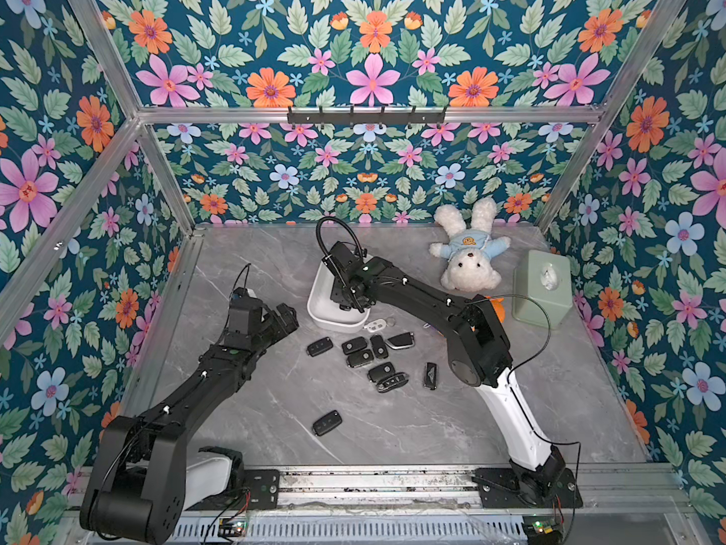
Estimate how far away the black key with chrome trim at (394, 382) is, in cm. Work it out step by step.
True size ≈ 8.8 cm
Edge pixels: (377, 389), (410, 375)
Size in pixels = √((410 - 377)² + (389 - 375)²) = 36 px
Focal length ≈ 370 px
Distance from the camera = focal length · true size / size in pixels = 370 · 8.8 / 36 = 90.4 cm
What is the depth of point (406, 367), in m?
0.919
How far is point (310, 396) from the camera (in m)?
0.877
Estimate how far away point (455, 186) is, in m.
1.155
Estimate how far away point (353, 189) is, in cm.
115.9
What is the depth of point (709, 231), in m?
0.703
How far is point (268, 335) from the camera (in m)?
0.782
